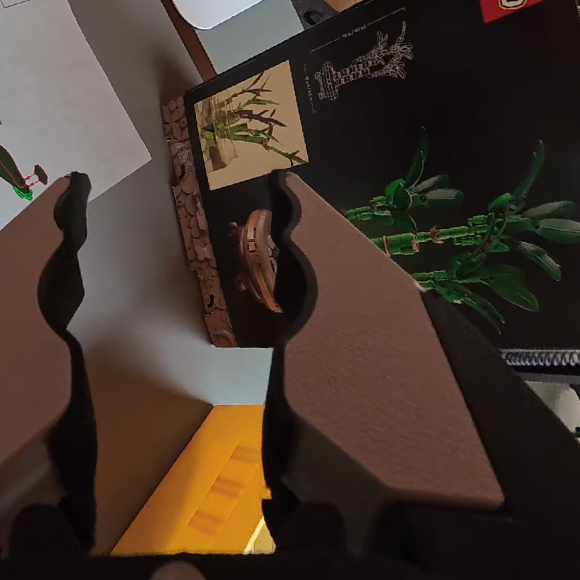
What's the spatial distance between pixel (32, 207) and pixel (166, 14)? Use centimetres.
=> ~35.8 cm
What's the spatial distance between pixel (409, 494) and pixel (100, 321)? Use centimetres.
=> ~30.2 cm
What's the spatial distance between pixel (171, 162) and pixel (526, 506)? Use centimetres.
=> ~36.3 cm
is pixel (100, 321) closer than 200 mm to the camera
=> Nope
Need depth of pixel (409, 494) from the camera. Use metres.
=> ~0.070 m
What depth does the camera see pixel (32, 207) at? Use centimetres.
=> ~10.6 cm
